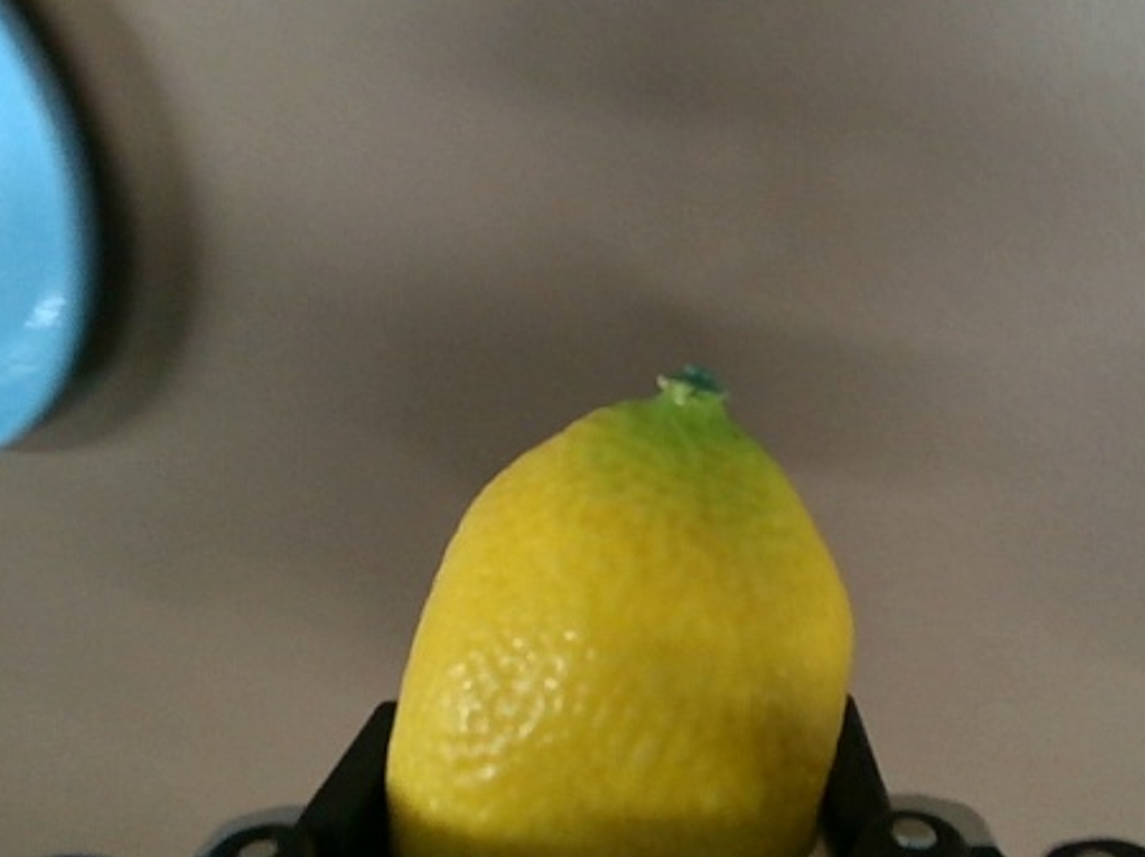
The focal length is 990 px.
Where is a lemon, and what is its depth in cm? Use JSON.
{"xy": [627, 677], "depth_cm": 11.3}
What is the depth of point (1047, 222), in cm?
23.4
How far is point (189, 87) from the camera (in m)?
0.28
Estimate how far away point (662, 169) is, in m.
0.25
